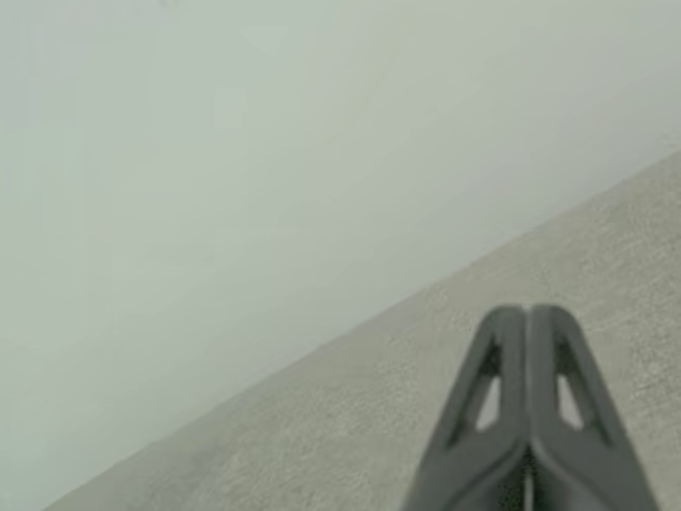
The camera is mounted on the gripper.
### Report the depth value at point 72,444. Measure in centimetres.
Somewhere near 96.8 centimetres.

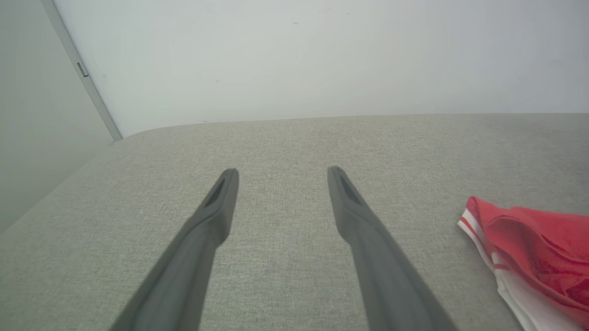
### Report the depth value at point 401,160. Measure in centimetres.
Somewhere near 29.4 centimetres.

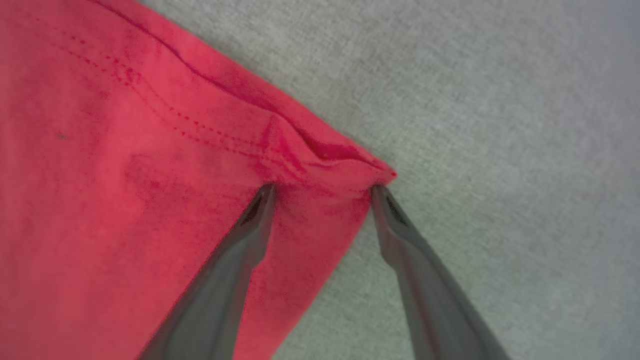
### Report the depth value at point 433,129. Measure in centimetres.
Somewhere near 9.4 centimetres.

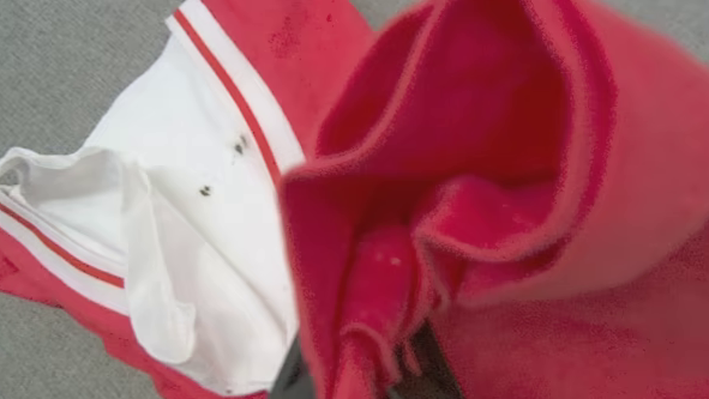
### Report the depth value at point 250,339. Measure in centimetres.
Somewhere near 19.3 centimetres.

